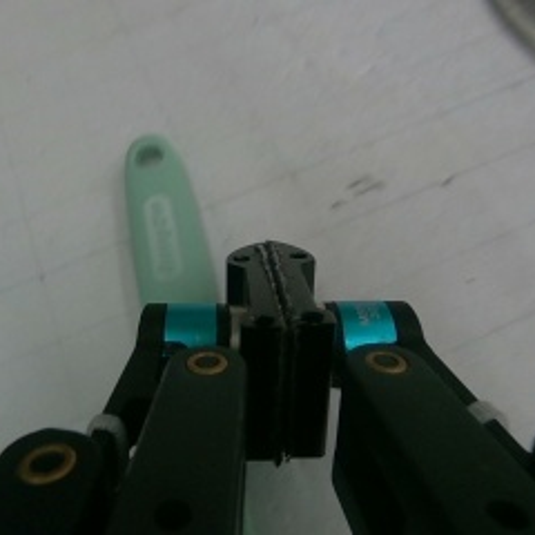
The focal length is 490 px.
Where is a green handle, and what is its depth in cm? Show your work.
Pixel: (168, 239)
Edges: (130, 227), (196, 216)
Size in the image = sqrt((196 - 130)^2 + (227 - 216)^2) = 67 px
True size ≈ 1.8 cm
Distance from the camera = focal length * true size / size in the image = 490 * 1.8 / 67 = 13.2 cm
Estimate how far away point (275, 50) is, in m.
0.153
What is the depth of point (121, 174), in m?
0.139
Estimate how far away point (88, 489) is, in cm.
5.0
